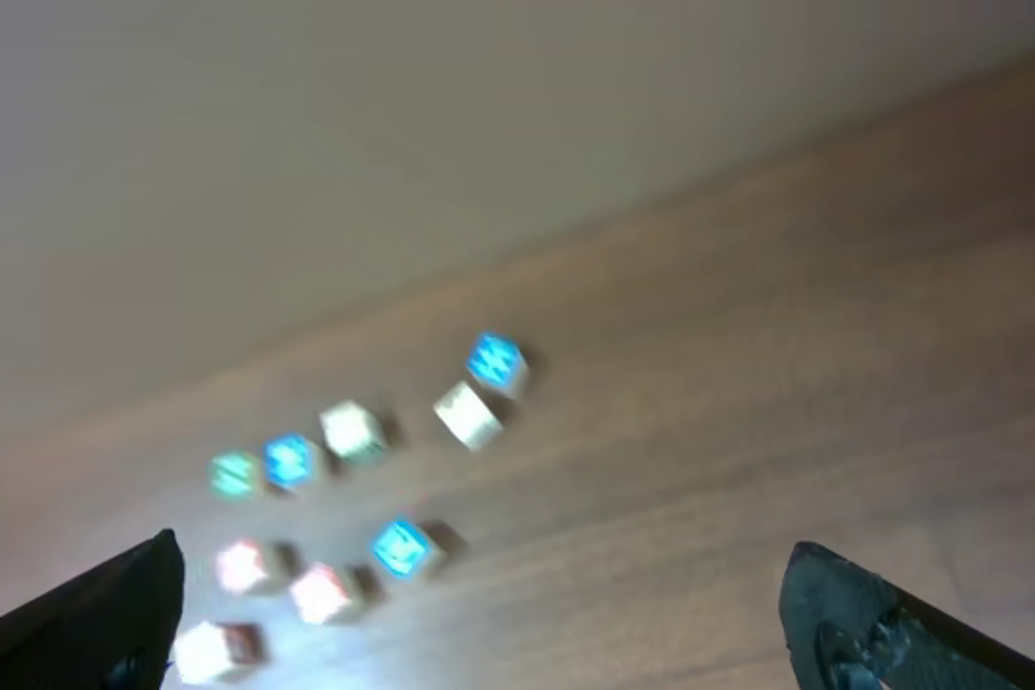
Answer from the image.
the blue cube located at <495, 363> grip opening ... 46 mm
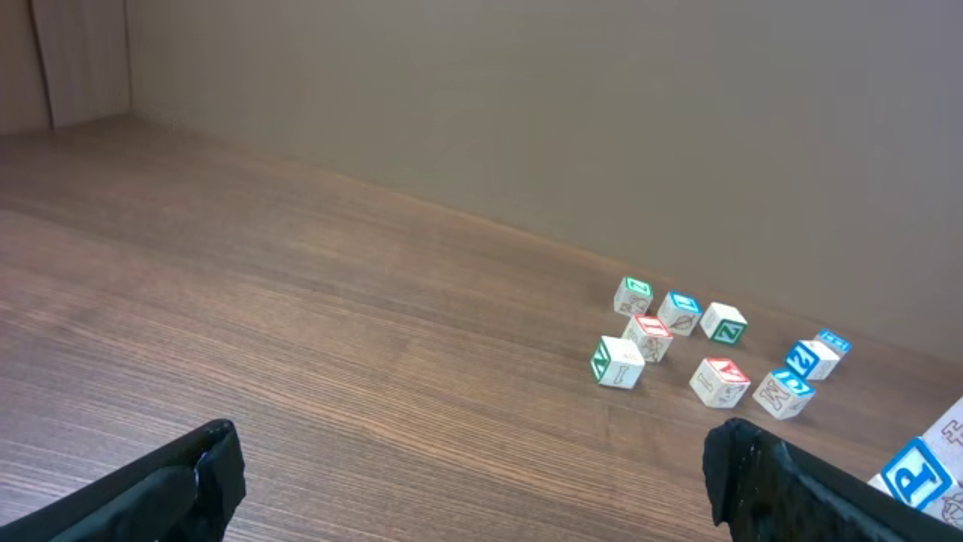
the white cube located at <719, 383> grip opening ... 42 mm
